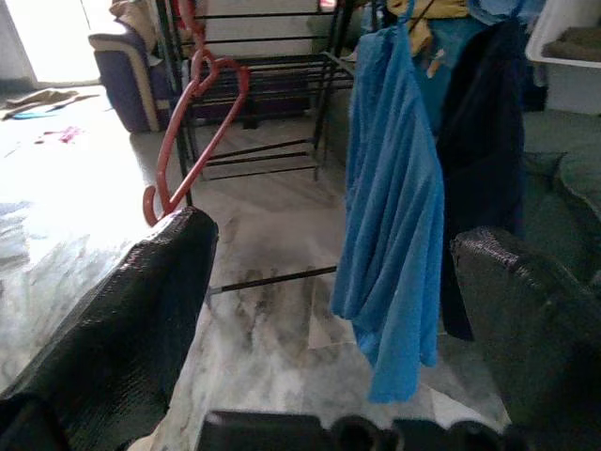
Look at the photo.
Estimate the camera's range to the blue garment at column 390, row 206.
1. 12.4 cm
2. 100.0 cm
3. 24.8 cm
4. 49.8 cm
4
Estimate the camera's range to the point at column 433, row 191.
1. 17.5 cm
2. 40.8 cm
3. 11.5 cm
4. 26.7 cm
2
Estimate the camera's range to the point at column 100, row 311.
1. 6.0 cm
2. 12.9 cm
1
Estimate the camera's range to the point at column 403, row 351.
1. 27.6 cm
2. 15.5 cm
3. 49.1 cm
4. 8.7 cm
3
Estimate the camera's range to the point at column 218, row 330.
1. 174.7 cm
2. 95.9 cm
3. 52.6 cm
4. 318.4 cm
2
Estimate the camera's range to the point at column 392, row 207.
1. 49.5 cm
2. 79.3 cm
1
